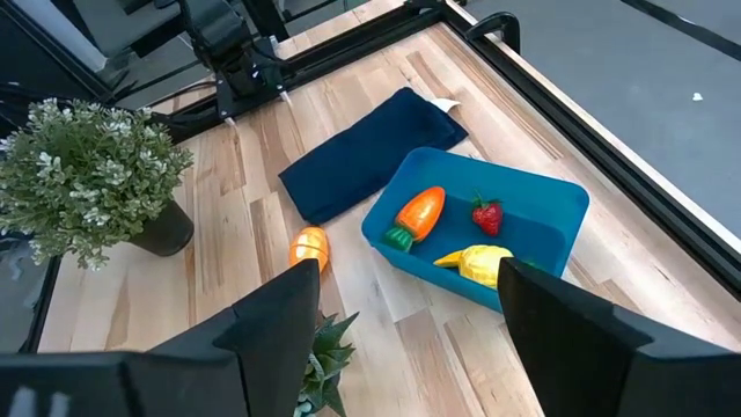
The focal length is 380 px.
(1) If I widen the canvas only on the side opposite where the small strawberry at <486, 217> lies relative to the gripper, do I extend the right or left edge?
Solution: Left.
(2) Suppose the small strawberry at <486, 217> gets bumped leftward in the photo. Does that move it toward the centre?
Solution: Yes.
